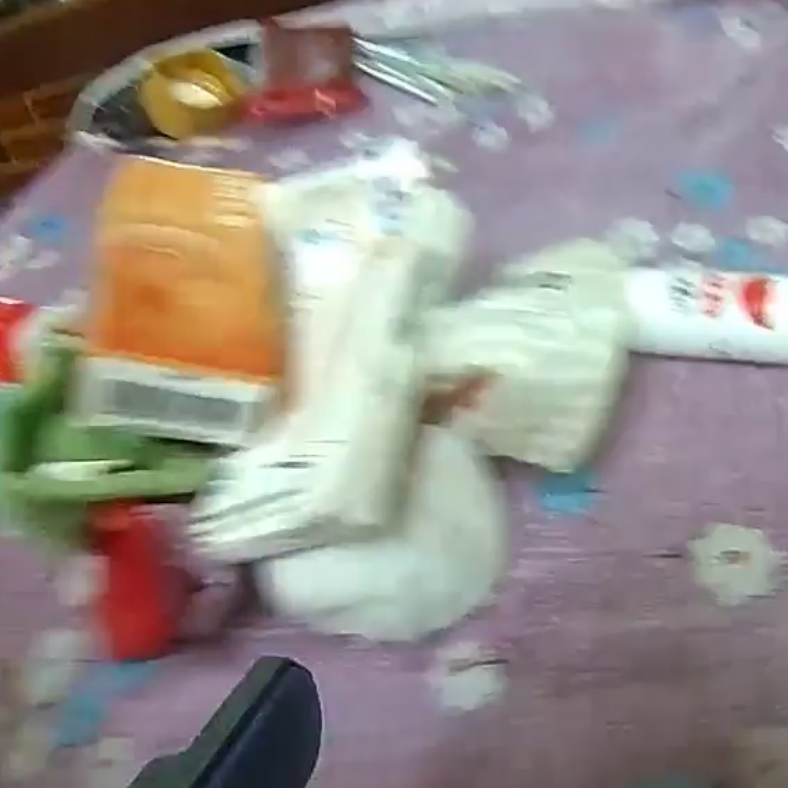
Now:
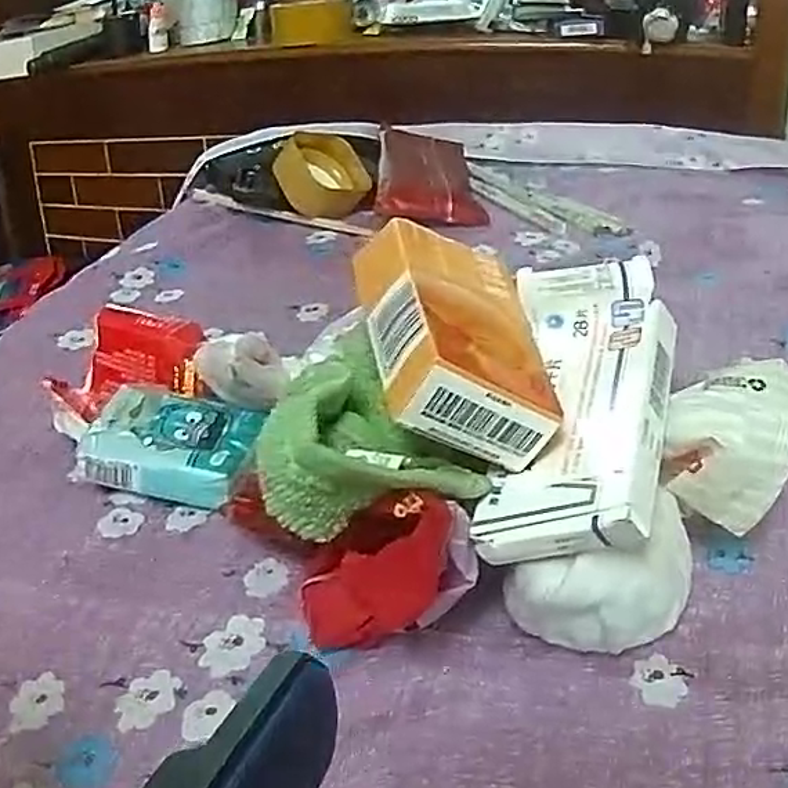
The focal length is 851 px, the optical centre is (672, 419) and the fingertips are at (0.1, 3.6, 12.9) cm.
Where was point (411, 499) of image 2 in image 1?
[116, 510]
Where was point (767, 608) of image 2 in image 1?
[610, 560]
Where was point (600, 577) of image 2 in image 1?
[350, 568]
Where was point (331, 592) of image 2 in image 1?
[115, 601]
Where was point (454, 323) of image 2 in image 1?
[157, 282]
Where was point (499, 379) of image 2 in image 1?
[186, 349]
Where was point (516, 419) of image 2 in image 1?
[212, 393]
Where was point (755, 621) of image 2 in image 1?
[593, 579]
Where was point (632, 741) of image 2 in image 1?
[422, 760]
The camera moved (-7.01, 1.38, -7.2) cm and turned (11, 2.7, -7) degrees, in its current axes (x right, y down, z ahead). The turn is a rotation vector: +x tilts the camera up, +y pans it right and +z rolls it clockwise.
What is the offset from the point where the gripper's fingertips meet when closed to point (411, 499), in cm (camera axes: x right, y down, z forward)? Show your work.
In image 1: (116, 510)
Lens distortion: too large to triangulate
Depth ≈ 22.7 cm
Right of the camera ≈ -7.2 cm
Down from the camera ≈ 2.2 cm
From the fingertips = (right, down, depth) - fingertips = (-7.2, 2.2, 22.7) - (0.1, 3.6, 12.9) = (-7.3, -1.4, 9.8) cm
Between the fingers? no
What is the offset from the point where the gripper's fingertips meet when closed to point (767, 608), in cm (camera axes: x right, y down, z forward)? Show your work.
In image 1: (610, 560)
Lens distortion: small
Without the rotation = (610, 560) rotated by (-11, -2.7, 7) degrees = (537, 725)
Disparity in x = 537 - 767 = -230 px
Pixels from centre = 537 - 672 = -135 px
Depth = (focal length · move right - pixels from centre · move ahead) / disparity = (851 · (-7.01) - (-135) · (-7.2)) / (-230) = (-5965.51 - 972) / (-230) = -6937.51 / (-230) = 30.2 cm
Right of the camera ≈ 3.5 cm
Down from the camera ≈ 6.9 cm
From the fingertips = (right, down, depth) - fingertips = (3.5, 6.9, 30.2) - (0.1, 3.6, 12.9) = (3.4, 3.3, 17.3) cm
Between the fingers? no
